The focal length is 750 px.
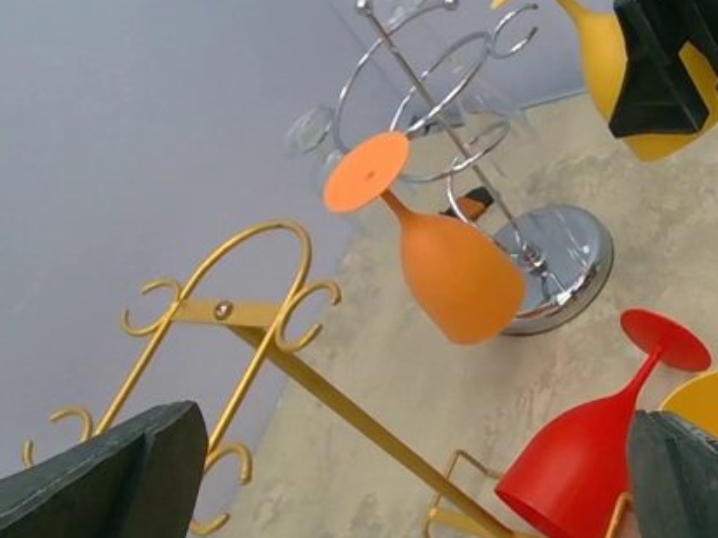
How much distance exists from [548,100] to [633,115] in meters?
0.446

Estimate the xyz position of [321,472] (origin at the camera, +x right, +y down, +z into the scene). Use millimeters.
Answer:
(-34, 200, 735)

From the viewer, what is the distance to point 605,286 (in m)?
0.655

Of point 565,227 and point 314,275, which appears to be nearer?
point 565,227

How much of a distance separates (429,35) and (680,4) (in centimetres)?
55.5

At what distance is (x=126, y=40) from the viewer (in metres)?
0.770

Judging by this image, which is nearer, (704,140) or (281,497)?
(704,140)

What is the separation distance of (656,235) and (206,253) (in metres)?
0.454

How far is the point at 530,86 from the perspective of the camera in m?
0.954

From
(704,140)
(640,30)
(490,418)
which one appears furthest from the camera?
(704,140)

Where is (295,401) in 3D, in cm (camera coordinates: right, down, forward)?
(-6.7, 14.6, 83.2)

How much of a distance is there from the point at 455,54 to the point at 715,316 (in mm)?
529

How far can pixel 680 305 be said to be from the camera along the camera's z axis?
591mm

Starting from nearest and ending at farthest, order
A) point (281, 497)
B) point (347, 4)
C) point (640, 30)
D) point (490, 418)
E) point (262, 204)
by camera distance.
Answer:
point (640, 30) < point (490, 418) < point (281, 497) < point (262, 204) < point (347, 4)

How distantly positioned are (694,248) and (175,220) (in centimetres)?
50.4

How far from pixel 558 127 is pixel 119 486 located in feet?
2.626

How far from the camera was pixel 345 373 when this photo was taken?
2.644 ft

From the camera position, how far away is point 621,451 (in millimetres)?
481

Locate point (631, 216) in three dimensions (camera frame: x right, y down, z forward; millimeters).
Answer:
(260, -50, 687)

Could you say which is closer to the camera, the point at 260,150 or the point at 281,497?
the point at 281,497

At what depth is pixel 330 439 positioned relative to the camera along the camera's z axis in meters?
0.757

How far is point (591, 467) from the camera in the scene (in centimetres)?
47.4

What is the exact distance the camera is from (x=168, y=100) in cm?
79.8
